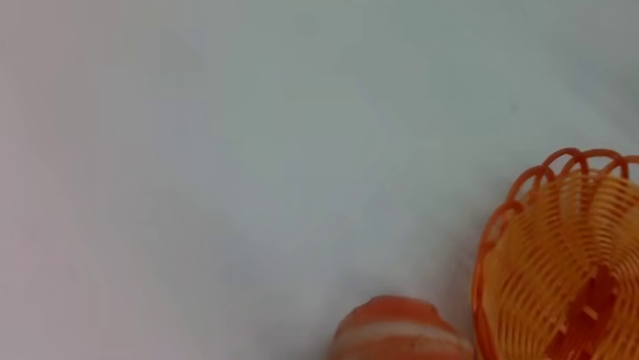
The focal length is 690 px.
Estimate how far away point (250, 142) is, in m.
0.34
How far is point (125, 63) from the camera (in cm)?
34.6
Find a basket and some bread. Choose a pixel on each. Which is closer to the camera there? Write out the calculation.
Basket: pixel (628, 234), depth ≈ 35.8 cm
Bread: pixel (400, 350), depth ≈ 24.2 cm
Comparison: 24.2 < 35.8
Closer to the camera: bread
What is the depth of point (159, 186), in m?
0.30
